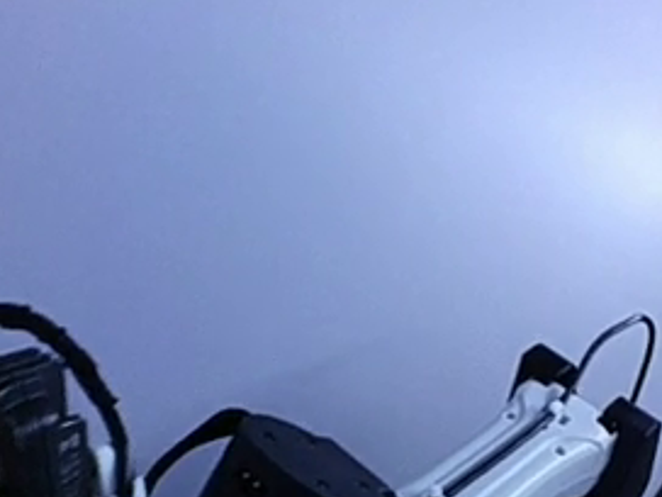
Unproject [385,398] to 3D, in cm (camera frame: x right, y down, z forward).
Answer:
(4.5, 12.4, 70.5)

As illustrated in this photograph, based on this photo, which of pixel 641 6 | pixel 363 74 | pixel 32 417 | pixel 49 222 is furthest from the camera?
pixel 641 6

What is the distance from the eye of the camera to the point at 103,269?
26.13 inches

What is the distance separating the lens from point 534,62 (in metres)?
0.726

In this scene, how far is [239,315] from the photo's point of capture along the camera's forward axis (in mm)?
683

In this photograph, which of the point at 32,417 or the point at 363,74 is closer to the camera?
the point at 32,417

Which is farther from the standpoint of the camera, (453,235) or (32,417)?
(453,235)

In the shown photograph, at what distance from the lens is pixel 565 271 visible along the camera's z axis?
0.732 metres

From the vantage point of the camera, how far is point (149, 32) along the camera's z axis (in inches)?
26.29

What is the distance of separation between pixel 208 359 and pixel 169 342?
34 mm

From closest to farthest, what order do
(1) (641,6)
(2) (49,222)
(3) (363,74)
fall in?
(2) (49,222) < (3) (363,74) < (1) (641,6)

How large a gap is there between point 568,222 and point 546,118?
0.306ft

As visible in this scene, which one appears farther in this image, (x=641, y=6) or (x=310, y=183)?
(x=641, y=6)

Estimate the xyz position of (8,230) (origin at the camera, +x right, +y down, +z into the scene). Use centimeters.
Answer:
(-25.5, -1.7, 65.0)

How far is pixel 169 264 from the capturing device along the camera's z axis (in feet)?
2.205

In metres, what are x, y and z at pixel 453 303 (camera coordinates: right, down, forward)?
(0.103, 0.045, 0.714)

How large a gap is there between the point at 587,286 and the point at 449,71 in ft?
0.732

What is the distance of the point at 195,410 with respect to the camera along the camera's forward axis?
2.220 feet

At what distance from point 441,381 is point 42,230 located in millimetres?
349

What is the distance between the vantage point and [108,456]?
209 mm

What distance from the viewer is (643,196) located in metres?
0.746

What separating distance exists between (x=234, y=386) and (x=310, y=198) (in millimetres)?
162

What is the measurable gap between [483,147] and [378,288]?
149mm
